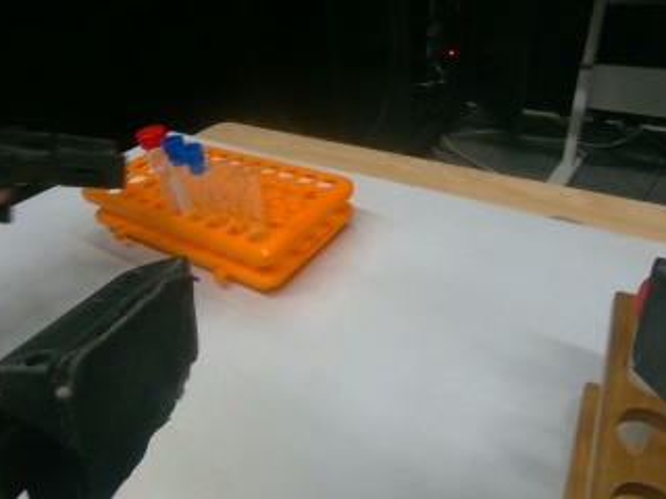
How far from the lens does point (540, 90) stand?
1948 mm

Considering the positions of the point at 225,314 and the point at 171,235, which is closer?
the point at 225,314

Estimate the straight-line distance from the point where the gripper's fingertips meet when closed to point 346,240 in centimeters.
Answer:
30.0

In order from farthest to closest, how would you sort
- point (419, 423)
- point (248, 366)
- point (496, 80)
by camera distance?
point (496, 80) > point (248, 366) > point (419, 423)

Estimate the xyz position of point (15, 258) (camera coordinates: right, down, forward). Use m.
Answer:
(-0.301, 0.009, 0.453)

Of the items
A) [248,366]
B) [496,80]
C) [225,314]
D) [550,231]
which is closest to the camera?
[248,366]

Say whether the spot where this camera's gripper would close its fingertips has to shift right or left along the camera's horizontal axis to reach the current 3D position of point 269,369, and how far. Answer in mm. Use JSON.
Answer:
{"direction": "left", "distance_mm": 59}

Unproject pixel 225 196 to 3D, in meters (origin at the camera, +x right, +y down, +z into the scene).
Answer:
(-0.079, -0.039, 0.343)

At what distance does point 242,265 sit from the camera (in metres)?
0.359

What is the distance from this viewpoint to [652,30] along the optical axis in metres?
1.462

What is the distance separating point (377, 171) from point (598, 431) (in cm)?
42.5

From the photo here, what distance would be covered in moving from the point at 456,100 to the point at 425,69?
275 mm

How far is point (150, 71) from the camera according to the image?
1.346 m

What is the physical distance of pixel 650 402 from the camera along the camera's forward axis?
0.513 feet

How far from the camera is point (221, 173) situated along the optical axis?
1.091 feet

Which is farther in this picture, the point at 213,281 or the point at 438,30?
the point at 438,30

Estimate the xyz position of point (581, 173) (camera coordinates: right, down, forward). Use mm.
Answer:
(927, -283, 1613)

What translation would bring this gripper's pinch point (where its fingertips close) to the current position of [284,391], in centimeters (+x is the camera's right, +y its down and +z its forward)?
(-4.8, 8.4, 17.7)

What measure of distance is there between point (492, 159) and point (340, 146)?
1355mm

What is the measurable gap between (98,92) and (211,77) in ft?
1.400

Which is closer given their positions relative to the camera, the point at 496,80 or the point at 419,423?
the point at 419,423

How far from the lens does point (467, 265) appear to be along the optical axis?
362 millimetres

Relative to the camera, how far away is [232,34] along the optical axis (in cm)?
161.4

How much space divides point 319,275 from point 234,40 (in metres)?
1.505

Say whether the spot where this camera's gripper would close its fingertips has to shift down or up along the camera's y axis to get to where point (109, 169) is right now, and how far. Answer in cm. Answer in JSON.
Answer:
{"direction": "up", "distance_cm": 5.9}

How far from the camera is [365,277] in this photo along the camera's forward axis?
1.199 feet

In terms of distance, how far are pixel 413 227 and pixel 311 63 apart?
53.04 inches
